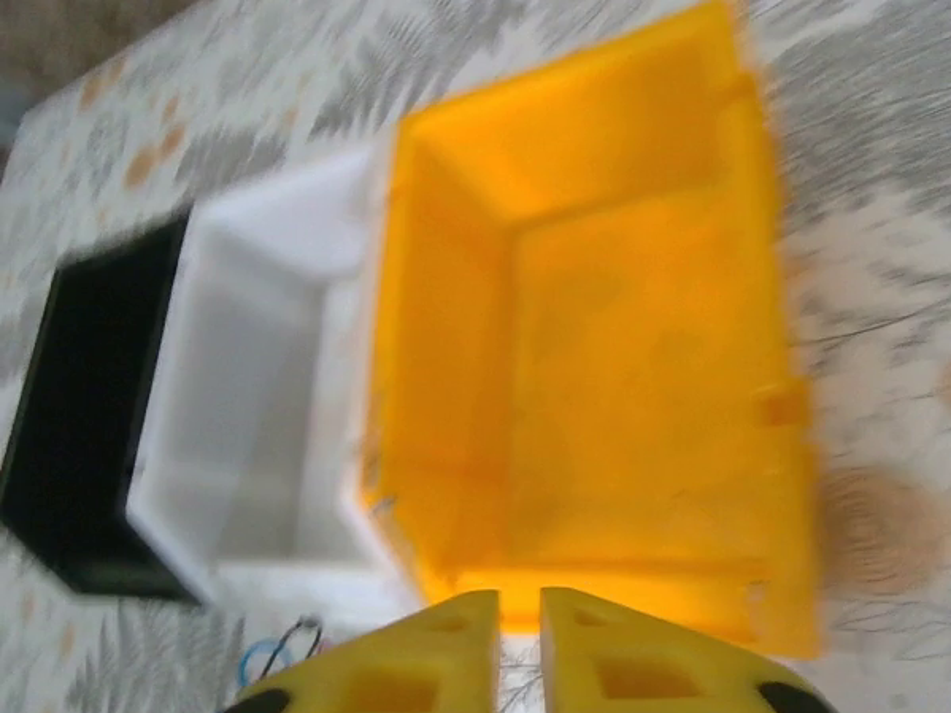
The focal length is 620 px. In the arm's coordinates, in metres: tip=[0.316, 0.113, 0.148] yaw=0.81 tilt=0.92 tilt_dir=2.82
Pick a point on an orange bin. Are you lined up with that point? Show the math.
Orange bin: pixel (635, 318)
Going straight down, the gripper lands at: (686, 614)
Error right in the picture ≈ -0.016 m
Error up in the picture ≈ 0.109 m
Picture right, in the arm's axes = (cos(yaw), sin(yaw)) = (cos(0.81), sin(0.81)) = (0.689, 0.724)
Picture up, in the arm's axes = (-sin(yaw), cos(yaw)) = (-0.724, 0.689)
Move = error right · picture right + error up · picture up = -0.016 · (0.689, 0.724) + 0.109 · (-0.724, 0.689) = (-0.090, 0.064) m
Target = tip + move = (0.316, 0.113) + (-0.090, 0.064) = (0.226, 0.177) m
Length of the move = √((-0.090)² + 0.064²) = 0.110 m
Lined up (within 0.02 m)? 0.110 ≥ 0.02, so no
